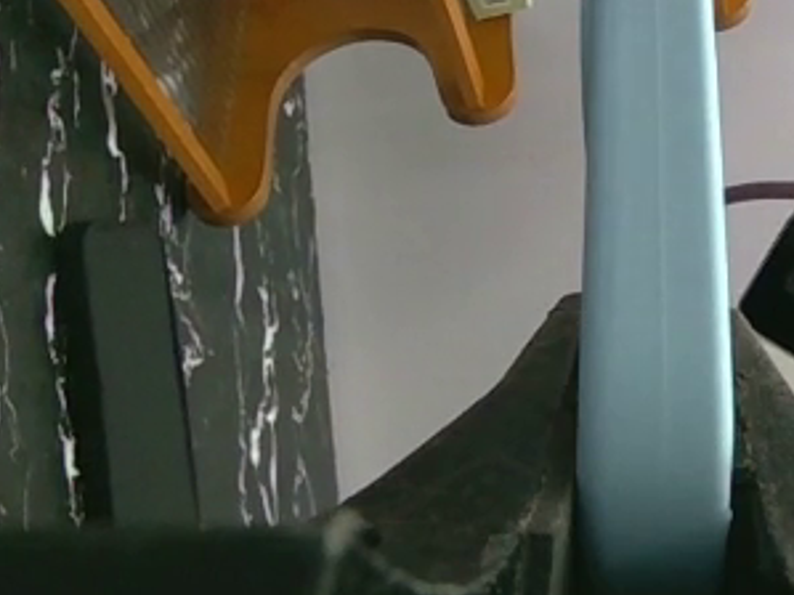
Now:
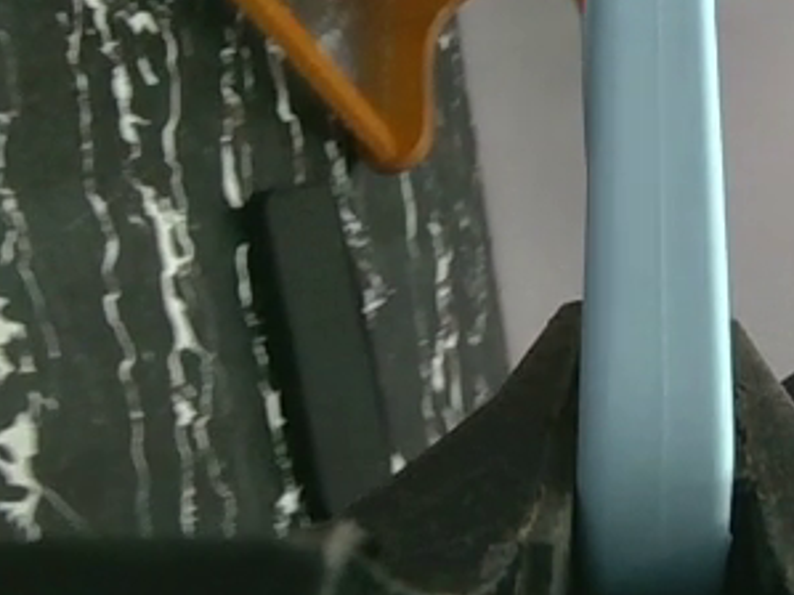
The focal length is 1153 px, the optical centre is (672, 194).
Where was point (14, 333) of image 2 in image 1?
out of view
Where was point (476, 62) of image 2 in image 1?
[319, 135]
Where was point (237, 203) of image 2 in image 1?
[51, 230]
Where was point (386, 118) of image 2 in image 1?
[222, 168]
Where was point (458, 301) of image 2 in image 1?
[281, 374]
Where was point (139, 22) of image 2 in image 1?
out of view
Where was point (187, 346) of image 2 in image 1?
out of view
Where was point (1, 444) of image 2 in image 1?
out of view
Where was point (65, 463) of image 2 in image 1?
out of view
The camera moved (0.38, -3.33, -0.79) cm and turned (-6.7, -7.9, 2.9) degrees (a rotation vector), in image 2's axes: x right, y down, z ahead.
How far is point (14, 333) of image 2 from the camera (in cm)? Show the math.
Same point in image 1: out of view, so can't triangulate
Estimated depth ≈ 35.1 cm
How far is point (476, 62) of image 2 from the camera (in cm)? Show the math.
Same point in image 1: (319, 135)
Lens distortion: small
Without the rotation = (319, 135) rotated by (6.7, 7.9, -2.9) degrees = (478, 16)
Parallax in y = 16 - 62 = -46 px
Pixels from centre = 16 - 194 = -178 px
Depth = (focal length × move down - pixels from centre × move ahead) / parallax = (1153 × (-3.33) - (-178) × (-0.79)) / (-46) = (-3839.49 - 140.62) / (-46) = -3980.11 / (-46) = 86.5 cm
